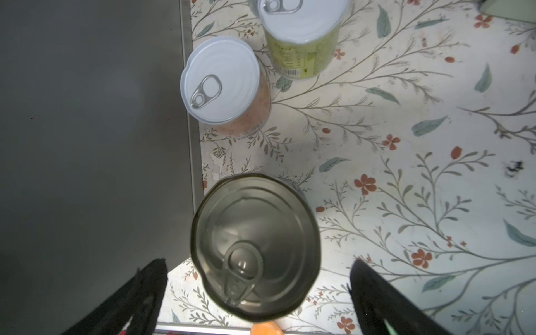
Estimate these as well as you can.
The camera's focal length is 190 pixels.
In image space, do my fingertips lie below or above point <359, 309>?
above
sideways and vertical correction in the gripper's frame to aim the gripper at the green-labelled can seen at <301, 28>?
right by 3.8 centimeters, up by 11.1 centimeters
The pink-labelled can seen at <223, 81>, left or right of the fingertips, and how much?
left by 2.8 centimeters
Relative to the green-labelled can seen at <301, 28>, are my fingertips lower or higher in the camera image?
lower
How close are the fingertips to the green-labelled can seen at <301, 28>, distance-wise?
17.0 centimeters
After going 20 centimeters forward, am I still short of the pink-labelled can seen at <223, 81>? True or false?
false
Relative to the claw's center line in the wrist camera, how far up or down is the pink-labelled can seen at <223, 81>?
up by 7.3 centimeters
